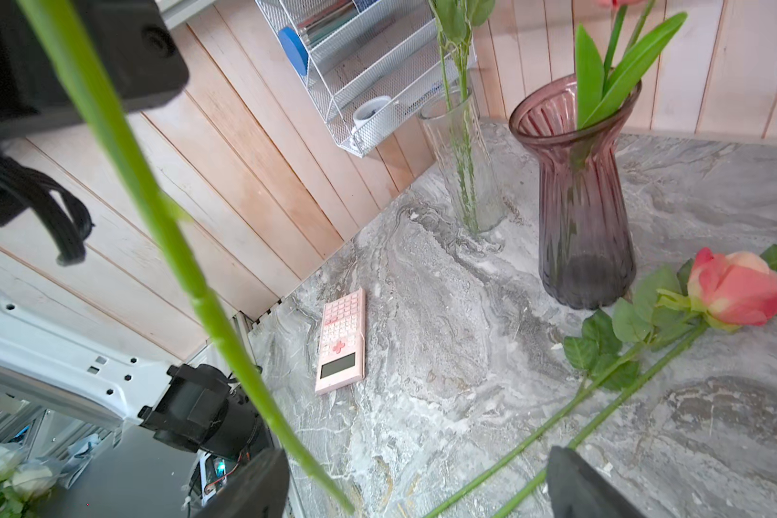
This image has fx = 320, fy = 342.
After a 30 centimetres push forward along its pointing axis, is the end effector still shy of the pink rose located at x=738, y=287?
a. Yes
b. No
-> b
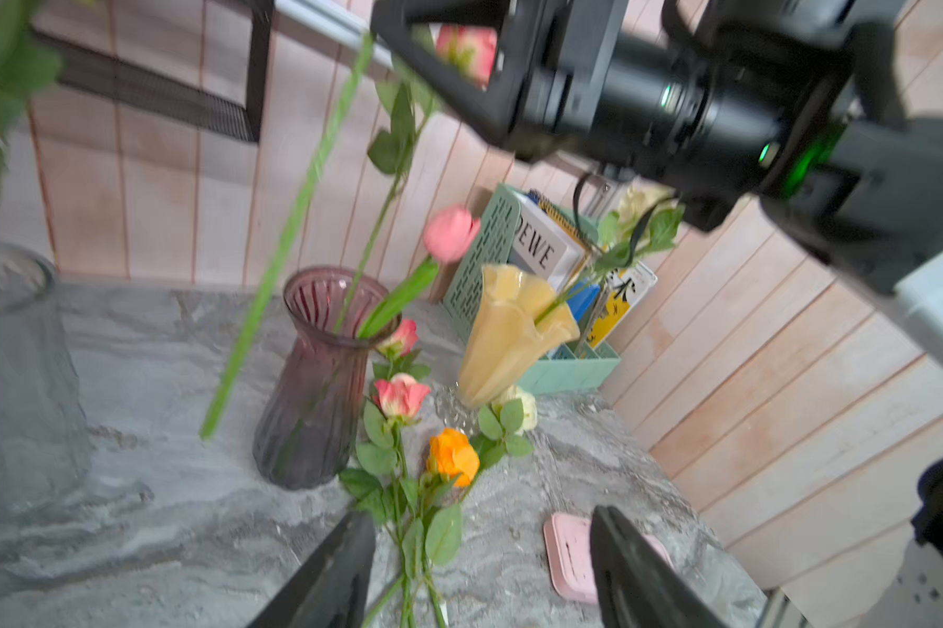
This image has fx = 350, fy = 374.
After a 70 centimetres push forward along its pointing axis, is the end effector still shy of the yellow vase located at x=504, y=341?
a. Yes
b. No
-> b
